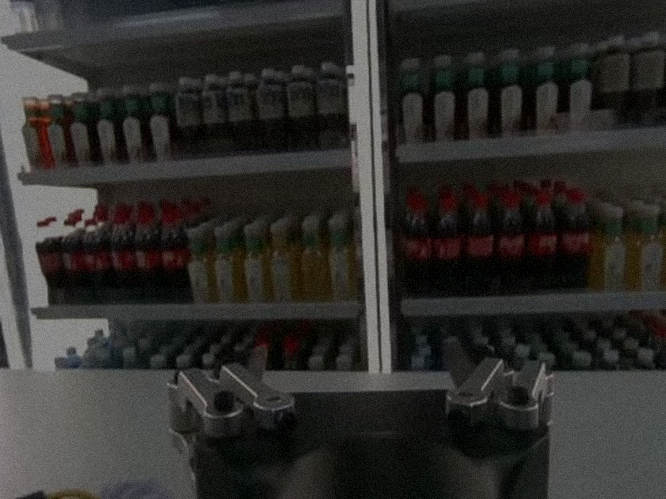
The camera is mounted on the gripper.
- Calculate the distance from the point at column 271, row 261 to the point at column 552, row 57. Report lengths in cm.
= 78.8
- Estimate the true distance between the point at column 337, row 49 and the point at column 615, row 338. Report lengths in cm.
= 103.9
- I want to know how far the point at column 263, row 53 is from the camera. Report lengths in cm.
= 128.6
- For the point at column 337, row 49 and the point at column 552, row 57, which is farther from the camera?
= point at column 337, row 49
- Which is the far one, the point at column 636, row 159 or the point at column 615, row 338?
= point at column 636, row 159
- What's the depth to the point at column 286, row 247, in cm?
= 110.8
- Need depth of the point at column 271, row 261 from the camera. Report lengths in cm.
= 110.4
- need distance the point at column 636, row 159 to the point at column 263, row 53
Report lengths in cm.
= 110.8
